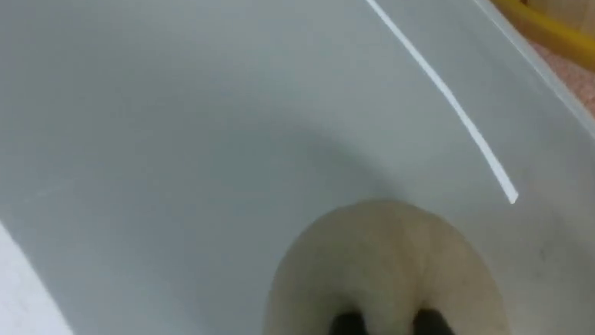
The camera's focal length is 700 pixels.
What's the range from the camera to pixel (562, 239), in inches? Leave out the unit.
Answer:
5.5
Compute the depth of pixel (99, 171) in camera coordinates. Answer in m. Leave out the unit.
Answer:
0.186
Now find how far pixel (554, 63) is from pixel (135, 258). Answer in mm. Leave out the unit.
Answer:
111
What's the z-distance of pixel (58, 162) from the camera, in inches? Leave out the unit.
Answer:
7.5
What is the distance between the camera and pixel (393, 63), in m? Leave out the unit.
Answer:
0.161
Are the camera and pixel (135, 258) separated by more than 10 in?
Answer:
no
